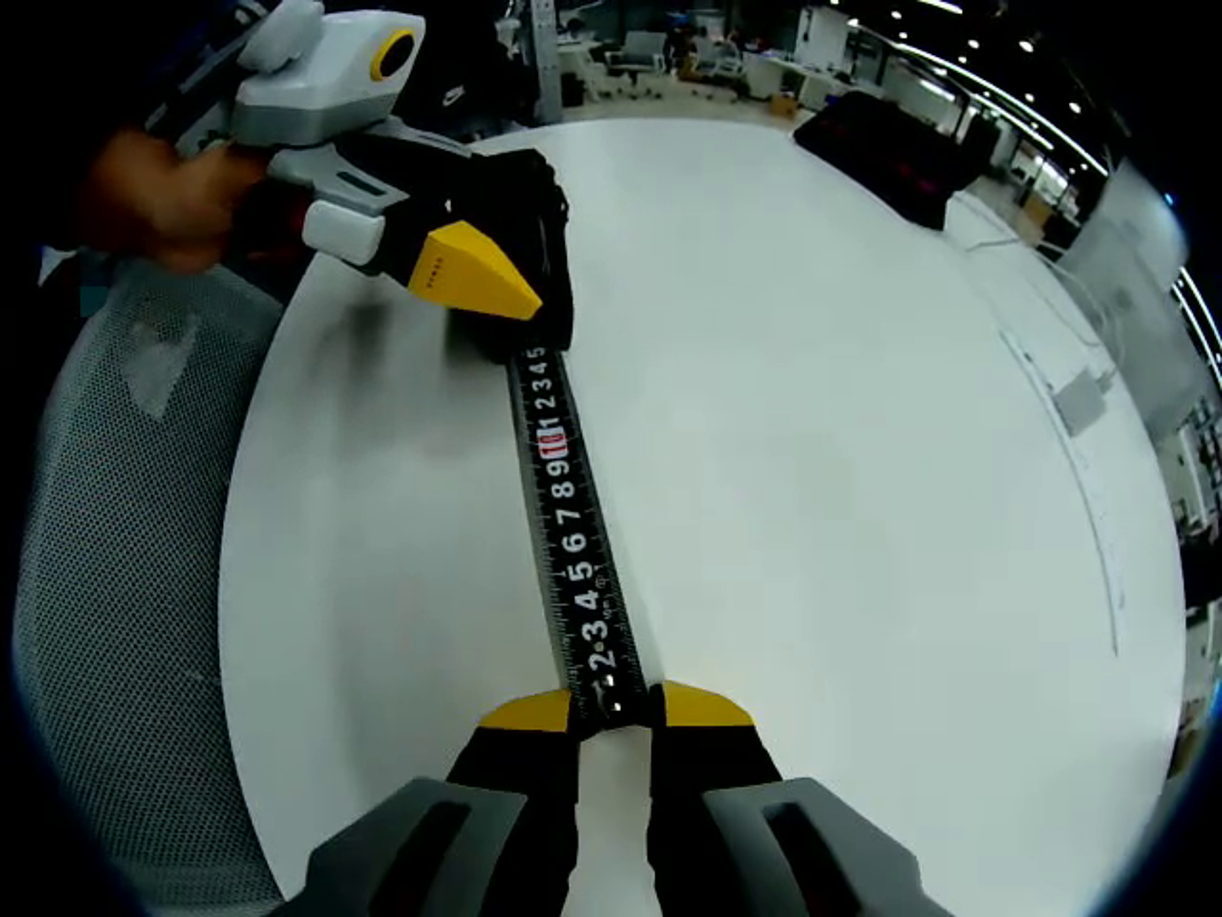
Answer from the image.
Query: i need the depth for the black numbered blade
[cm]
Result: It's 11.5 cm away.
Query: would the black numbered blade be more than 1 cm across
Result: yep
